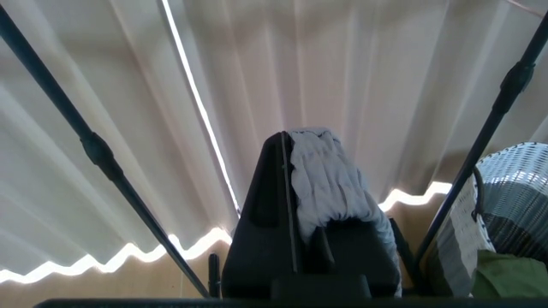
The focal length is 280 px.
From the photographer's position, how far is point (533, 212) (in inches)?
33.52

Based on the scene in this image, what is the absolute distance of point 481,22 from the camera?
0.66 meters

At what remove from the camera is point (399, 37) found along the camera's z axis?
66.2cm

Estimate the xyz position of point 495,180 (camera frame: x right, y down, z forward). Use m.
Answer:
(0.713, 0.090, 0.863)

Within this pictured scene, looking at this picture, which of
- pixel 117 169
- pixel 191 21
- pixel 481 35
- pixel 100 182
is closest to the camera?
pixel 117 169

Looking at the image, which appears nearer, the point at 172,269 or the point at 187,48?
the point at 187,48

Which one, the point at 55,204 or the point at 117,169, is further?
the point at 55,204

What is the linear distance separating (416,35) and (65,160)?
37.88 inches

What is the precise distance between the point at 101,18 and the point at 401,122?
809 mm

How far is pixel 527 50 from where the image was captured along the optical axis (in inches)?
17.04

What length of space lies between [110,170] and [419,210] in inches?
44.95

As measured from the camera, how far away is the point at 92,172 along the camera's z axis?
0.80 metres

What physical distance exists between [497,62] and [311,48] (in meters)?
0.53

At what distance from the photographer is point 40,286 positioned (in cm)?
112.8

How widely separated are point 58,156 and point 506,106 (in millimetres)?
1029

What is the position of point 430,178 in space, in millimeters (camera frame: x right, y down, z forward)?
(636, 102, 1086)

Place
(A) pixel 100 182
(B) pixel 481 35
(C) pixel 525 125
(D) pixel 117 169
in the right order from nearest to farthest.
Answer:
(D) pixel 117 169
(B) pixel 481 35
(A) pixel 100 182
(C) pixel 525 125

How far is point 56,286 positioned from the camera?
3.675 ft

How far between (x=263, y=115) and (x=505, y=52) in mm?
672

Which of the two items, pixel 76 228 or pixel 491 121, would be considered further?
pixel 76 228

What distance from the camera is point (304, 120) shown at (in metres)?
0.83

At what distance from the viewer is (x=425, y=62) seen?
0.70 meters

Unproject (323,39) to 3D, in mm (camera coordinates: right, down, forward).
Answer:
(124, -259, 637)
